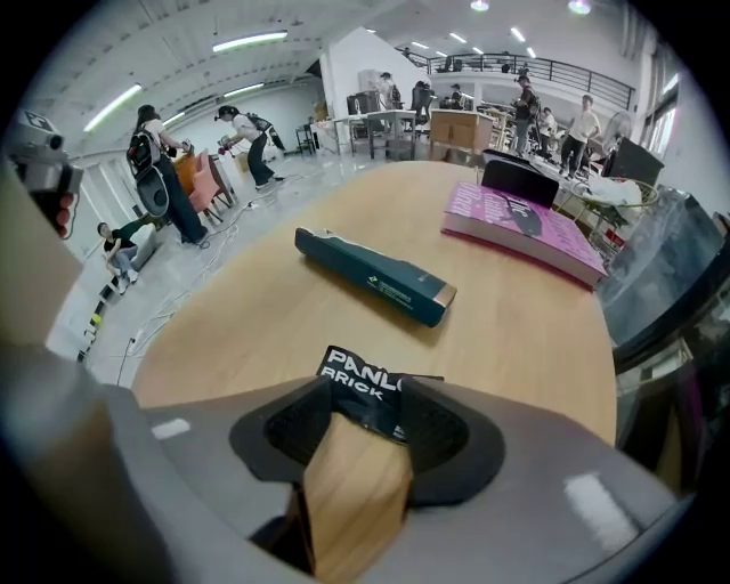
(1) how far is the spot at pixel [204, 252] from the long teal carton at [374, 273] in real life
Solution: About 70.3 inches
(2) What's the range from the camera to the crumpled black wrapper at [355, 374]?
Solution: About 4.7 inches
(3) Estimate how far from the lens the spot at pixel [276, 400] is.
Solution: About 2.4 inches
(4) Compute the depth of the long teal carton at [374, 273] in camera coordinates.
Solution: About 5.3 inches
(5) ok so the spot at pixel [204, 252] and the spot at pixel [492, 172], which one is further away from the camera in this shot
Solution: The spot at pixel [204, 252]
